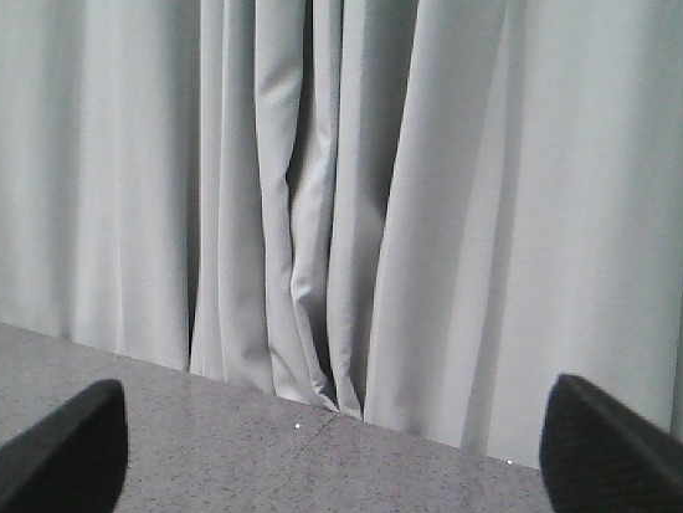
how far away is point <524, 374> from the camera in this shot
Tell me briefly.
The distance from the camera to point <524, 374> is 605 mm.
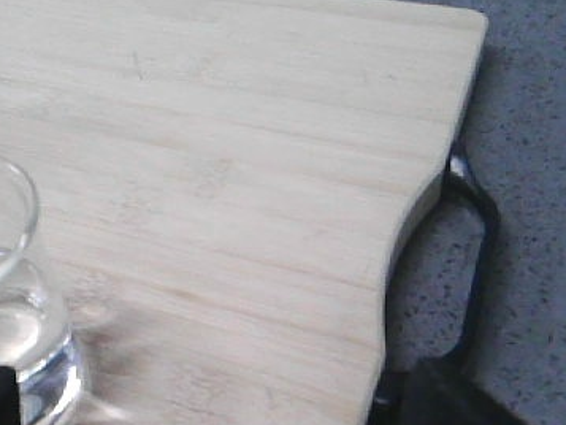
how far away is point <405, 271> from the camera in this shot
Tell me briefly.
The distance from the camera to point <405, 271> is 245 mm.
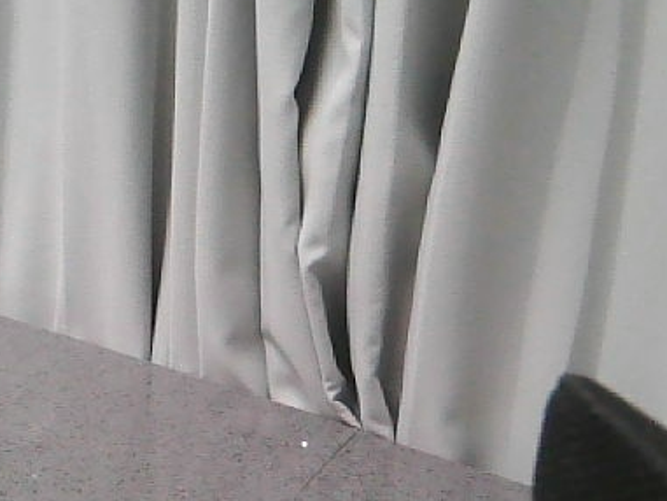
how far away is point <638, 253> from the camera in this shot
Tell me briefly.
The distance from the camera to point <638, 253> is 605 mm.
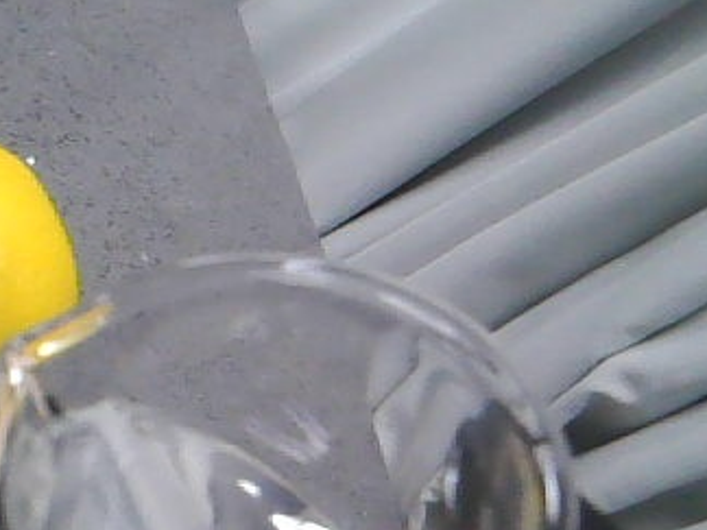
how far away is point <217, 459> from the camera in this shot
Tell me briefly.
The distance from the camera to point <217, 459> is 119 mm.
